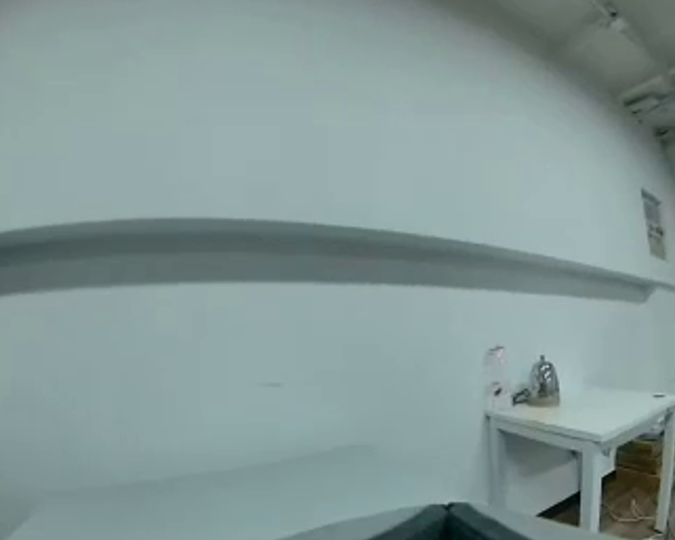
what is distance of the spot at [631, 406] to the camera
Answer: 30.0 inches
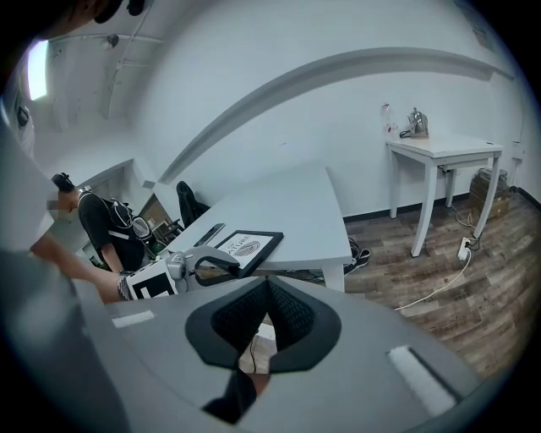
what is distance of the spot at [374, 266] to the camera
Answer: 28.7 inches
